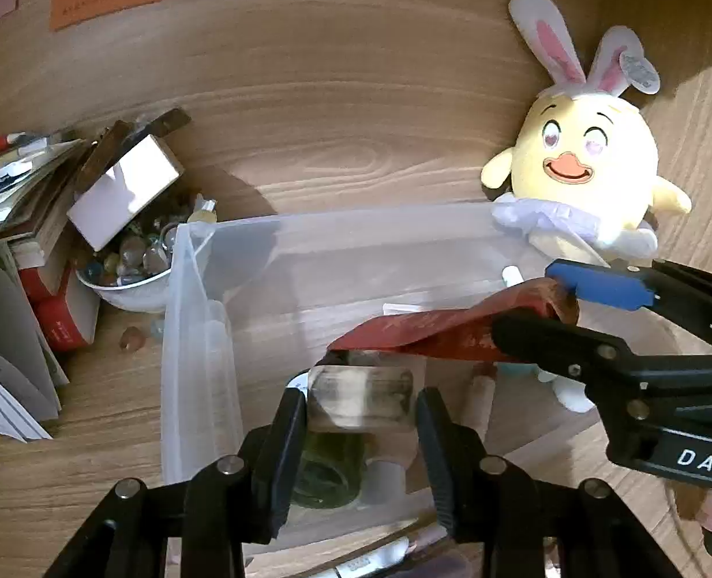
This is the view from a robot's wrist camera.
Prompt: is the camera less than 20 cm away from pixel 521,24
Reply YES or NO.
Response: NO

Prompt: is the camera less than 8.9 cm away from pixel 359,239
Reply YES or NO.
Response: NO

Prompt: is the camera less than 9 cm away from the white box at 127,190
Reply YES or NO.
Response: NO

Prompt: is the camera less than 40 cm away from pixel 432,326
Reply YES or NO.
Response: YES

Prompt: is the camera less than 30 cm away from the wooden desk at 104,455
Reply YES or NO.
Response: YES

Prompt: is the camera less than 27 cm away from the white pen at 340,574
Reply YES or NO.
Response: YES

